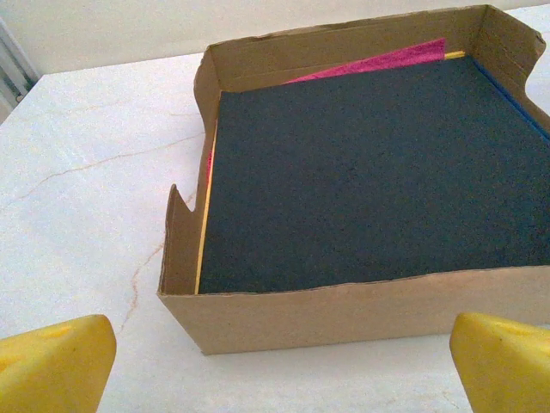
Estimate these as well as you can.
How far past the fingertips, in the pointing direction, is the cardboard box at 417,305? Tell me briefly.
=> Estimated 2.5 cm.
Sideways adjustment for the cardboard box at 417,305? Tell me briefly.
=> Best guess: 4.9 cm to the right.
